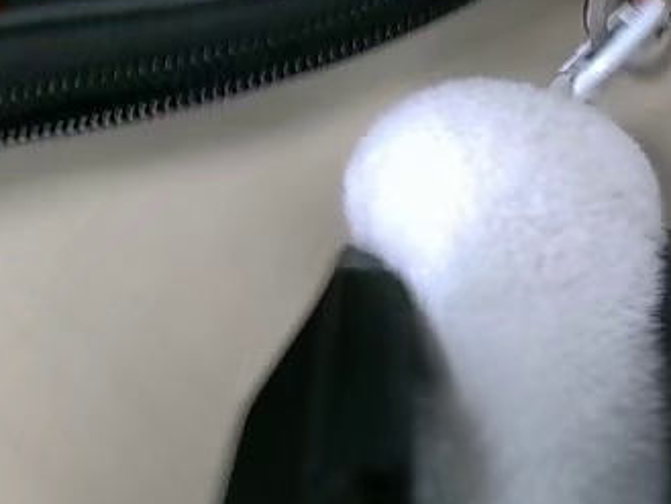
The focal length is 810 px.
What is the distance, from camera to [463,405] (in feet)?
0.245

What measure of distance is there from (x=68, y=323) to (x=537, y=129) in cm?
7.3

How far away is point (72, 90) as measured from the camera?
0.109m

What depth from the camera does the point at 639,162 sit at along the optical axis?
3.22 inches

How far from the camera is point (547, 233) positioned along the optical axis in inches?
2.93

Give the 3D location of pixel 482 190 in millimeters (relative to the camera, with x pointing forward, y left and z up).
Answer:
(76, -14, 6)

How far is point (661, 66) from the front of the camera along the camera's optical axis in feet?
0.360

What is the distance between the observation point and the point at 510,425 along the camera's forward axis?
7.3cm

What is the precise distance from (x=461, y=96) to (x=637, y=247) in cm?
2.4

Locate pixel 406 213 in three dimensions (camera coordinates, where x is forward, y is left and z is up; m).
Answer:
(0.080, -0.007, 0.004)

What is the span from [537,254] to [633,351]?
0.041 feet

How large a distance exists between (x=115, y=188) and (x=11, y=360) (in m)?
0.028

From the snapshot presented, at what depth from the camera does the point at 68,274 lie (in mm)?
118

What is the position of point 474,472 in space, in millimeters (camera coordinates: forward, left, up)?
(74, -13, -20)

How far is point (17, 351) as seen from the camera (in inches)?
4.66

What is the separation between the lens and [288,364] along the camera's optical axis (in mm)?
75

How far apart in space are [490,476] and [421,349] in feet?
0.042

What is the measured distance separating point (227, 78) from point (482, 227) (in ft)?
0.158
